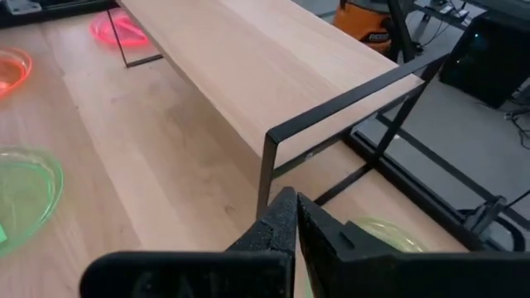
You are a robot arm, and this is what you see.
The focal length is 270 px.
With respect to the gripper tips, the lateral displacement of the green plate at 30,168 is 30 centimeters to the left.
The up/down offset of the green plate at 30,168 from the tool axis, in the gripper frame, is 8 centimeters down.
